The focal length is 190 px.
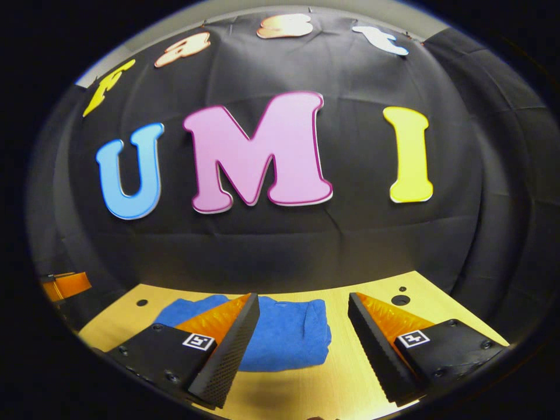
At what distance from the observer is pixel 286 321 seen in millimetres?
374

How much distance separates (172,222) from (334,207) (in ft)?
1.479

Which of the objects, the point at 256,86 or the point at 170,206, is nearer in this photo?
the point at 256,86

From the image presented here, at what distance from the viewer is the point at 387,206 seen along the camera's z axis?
0.436 m

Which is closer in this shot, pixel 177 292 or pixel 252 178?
pixel 252 178

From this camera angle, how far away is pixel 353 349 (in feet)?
0.838

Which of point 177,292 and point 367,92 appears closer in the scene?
point 367,92

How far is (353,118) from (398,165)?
18.1cm

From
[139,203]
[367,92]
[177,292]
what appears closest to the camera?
[367,92]

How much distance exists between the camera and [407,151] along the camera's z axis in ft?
1.288

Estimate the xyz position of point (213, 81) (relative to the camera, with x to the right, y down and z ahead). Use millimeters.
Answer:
(-196, -402, 378)

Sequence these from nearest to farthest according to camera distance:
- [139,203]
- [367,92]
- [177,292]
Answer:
[367,92] → [139,203] → [177,292]

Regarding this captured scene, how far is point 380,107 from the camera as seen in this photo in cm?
37.1

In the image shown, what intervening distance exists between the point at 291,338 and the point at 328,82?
0.692 m

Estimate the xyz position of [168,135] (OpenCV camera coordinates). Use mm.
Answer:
(-314, -236, 415)

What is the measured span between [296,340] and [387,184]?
1.542 ft

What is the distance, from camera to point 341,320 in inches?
14.38

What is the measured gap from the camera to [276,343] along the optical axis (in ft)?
0.968

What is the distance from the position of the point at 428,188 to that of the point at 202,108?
2.214 ft

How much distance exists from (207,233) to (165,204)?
0.161m

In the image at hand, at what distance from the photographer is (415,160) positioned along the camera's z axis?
39.7cm

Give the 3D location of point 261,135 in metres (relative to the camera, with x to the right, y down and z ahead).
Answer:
(-0.045, -0.193, 0.397)

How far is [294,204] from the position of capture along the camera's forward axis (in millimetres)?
439
